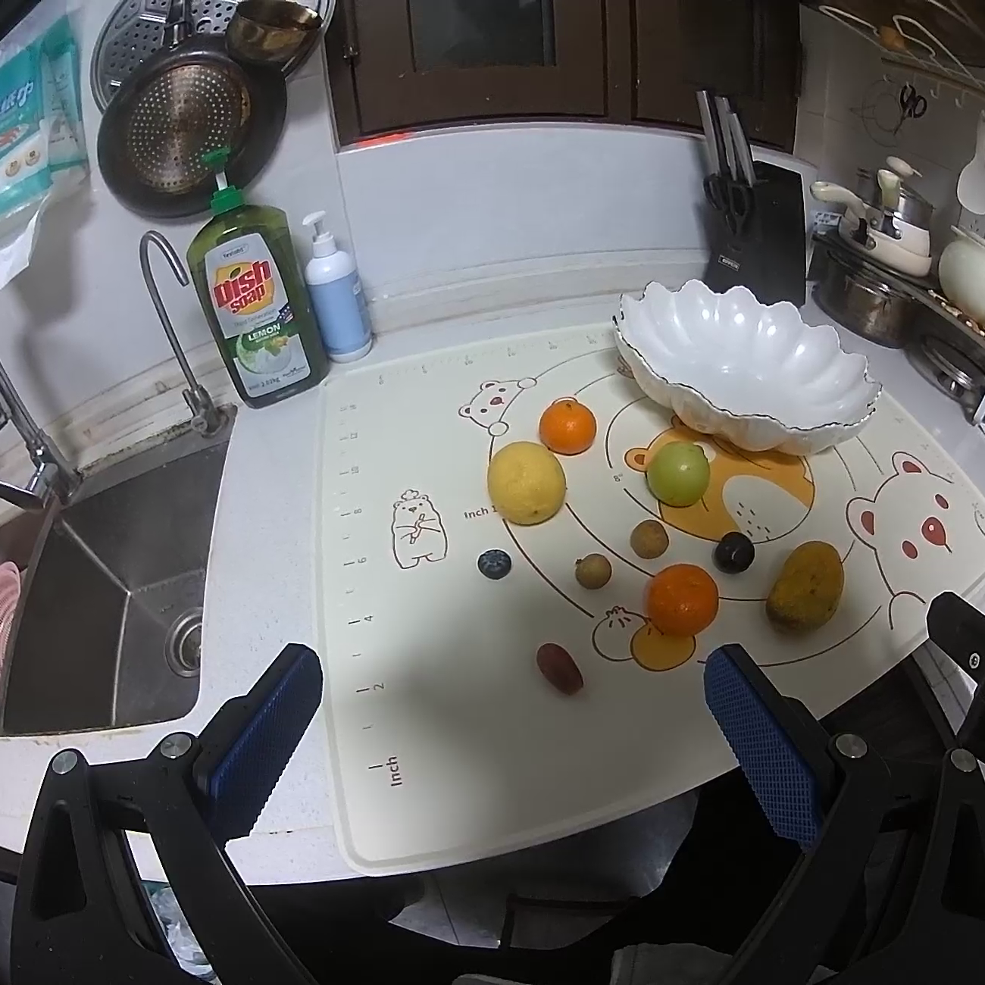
- If the only one of the lemon seen at [524, 473] and the tap seen at [208, 418] left unmoved is the one nearest the lens, is the tap seen at [208, 418] left unmoved?
= no
- Claim one: the tap seen at [208, 418] sits left of the lemon seen at [524, 473]. Claim two: the tap seen at [208, 418] sits right of the lemon seen at [524, 473]. Which claim is true, the first claim or the second claim?
= the first claim
- Is the claim 'the lemon seen at [524, 473] is nearer the camera than the tap seen at [208, 418]' true?
= yes
- Swinging the camera left or right would put the tap seen at [208, 418] closer to the centre of view. Which is it?
= left
